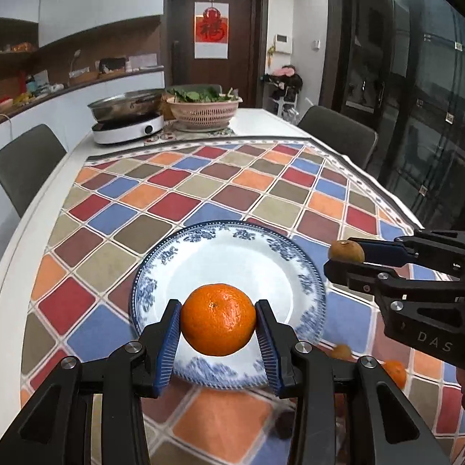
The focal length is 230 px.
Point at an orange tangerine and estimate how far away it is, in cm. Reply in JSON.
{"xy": [218, 319], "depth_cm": 10.1}
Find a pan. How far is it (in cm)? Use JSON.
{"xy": [127, 108], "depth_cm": 52.1}
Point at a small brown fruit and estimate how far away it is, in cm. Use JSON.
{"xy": [341, 351], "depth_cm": 17.5}
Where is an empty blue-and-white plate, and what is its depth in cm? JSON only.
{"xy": [239, 256], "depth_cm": 28.4}
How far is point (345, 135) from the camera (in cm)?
61.4
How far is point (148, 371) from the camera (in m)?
0.067
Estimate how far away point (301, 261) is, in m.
0.266
